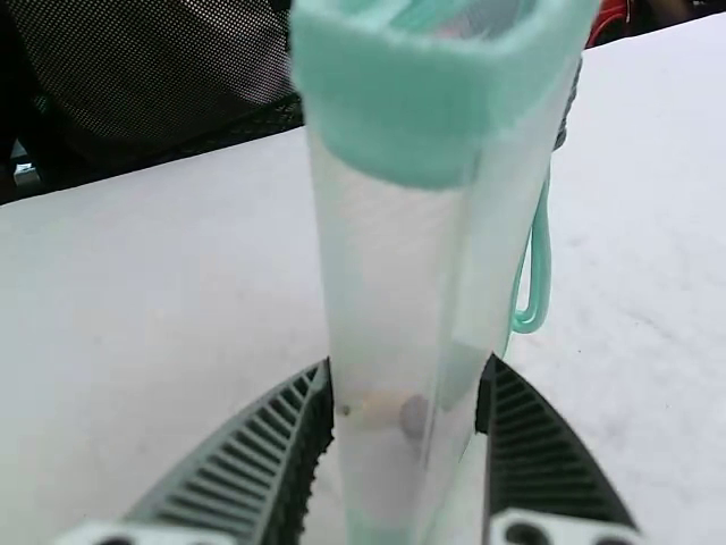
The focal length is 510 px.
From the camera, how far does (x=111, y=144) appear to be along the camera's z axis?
0.594 meters

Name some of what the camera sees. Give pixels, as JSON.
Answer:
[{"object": "pouch", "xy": [397, 285]}]

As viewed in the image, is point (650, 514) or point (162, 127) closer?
point (650, 514)

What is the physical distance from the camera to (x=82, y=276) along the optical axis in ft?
1.170

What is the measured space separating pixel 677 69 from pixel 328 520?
0.445 metres

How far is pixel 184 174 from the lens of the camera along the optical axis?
1.399 ft

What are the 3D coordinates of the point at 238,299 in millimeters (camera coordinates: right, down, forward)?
(-79, 15, 321)

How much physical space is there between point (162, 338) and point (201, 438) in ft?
0.252

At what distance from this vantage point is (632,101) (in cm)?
40.7

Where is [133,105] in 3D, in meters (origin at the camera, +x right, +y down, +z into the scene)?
(-0.253, -0.186, 0.563)

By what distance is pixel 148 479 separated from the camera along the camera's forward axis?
247 mm

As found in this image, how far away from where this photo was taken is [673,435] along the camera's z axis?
22.6 centimetres

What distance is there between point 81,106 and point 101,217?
0.230 meters

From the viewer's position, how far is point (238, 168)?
1.380ft

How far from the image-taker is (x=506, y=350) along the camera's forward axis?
268 mm

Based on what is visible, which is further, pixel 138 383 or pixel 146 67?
pixel 146 67

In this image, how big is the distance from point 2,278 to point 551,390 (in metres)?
0.373
